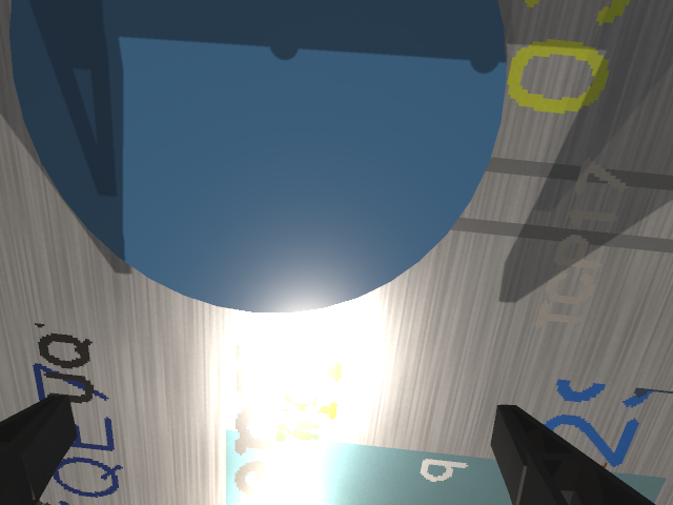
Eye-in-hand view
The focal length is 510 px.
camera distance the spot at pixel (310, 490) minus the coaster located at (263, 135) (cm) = 4.7
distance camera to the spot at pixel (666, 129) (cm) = 10.7
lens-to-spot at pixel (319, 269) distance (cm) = 12.0
